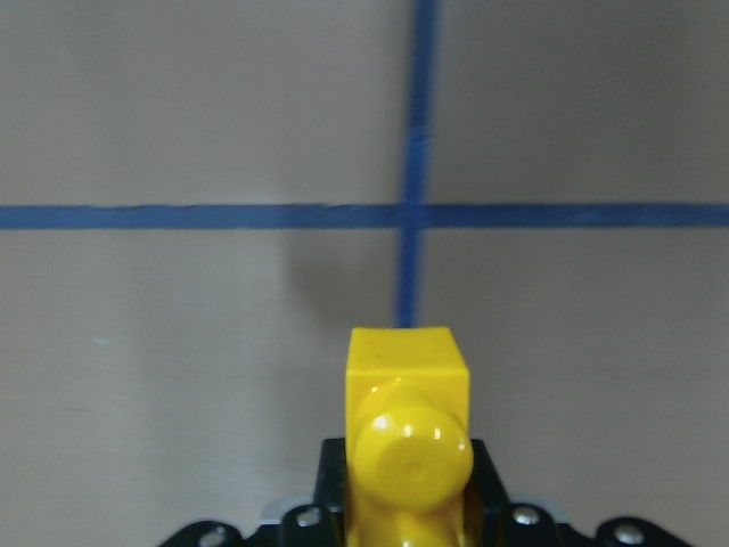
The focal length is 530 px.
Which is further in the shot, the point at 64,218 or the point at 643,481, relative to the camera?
the point at 643,481

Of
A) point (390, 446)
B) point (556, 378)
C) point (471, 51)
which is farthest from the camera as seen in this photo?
point (556, 378)

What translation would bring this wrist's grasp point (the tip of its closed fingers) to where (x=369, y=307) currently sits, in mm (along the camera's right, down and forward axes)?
(-12, -45, 54)

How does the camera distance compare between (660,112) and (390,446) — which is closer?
(390,446)

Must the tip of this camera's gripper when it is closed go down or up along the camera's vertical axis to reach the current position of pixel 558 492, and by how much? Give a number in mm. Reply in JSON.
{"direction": "down", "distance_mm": 38}

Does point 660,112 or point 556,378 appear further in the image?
point 556,378

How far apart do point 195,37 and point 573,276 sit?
17.2 centimetres

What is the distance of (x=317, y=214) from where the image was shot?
20.7 centimetres

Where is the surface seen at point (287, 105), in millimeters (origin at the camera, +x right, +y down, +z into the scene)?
(-30, -64, 199)

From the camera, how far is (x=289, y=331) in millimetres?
216

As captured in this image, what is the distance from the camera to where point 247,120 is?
0.200 m

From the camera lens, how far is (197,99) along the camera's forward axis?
198 millimetres

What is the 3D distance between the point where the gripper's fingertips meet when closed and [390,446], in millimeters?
44

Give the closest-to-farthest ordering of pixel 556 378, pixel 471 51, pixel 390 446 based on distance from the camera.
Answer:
pixel 390 446, pixel 471 51, pixel 556 378

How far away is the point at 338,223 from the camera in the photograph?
0.683 feet

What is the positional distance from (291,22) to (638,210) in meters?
0.151

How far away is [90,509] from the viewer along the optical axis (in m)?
0.232

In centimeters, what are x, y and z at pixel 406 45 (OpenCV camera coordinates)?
(1.4, -8.5, 19.5)

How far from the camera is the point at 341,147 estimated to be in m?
0.202

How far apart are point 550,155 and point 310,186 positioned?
0.093 metres

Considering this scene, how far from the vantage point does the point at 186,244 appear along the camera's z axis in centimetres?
20.9

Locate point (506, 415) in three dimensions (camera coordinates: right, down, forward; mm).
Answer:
(59, 59, 224)

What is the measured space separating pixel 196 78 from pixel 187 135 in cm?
2.1

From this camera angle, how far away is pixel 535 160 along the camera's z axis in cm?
20.4

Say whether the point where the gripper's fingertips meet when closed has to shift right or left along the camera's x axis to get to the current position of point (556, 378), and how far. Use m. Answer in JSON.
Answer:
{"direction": "right", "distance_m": 0.067}

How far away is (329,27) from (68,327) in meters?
0.158

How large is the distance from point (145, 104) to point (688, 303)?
0.228 meters
